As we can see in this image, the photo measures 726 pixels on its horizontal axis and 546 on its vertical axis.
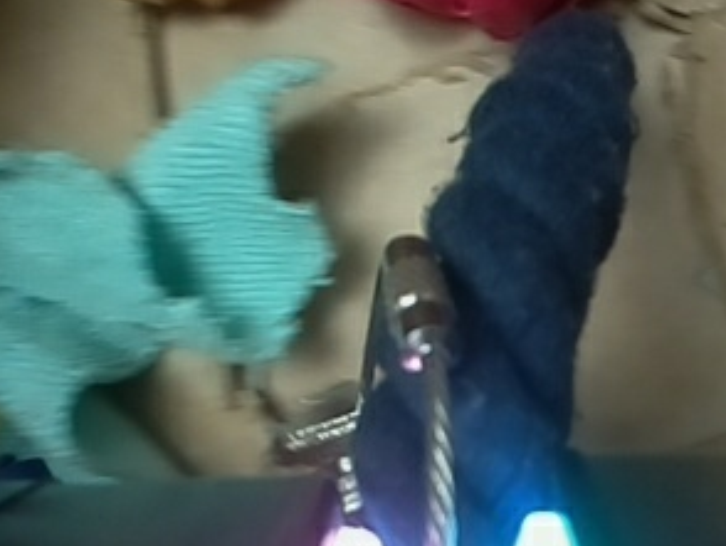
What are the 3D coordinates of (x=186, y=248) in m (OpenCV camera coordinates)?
(-0.034, -0.005, 0.161)

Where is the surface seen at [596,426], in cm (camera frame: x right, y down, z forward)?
(4.7, 3.1, 16.4)

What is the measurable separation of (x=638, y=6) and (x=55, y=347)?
0.135 metres

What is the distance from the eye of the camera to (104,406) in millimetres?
185

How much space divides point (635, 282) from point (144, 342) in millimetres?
100

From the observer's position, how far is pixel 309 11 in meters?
0.176

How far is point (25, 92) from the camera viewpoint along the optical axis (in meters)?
0.192

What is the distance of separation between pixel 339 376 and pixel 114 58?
8.9 cm

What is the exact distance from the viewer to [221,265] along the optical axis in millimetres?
161

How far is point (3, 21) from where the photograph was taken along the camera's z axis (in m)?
0.193

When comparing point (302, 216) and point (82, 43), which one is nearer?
point (302, 216)

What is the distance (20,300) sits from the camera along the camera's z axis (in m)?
0.170

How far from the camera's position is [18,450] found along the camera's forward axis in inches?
7.20

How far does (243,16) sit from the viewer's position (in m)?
0.179

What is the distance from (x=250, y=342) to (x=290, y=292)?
0.046ft
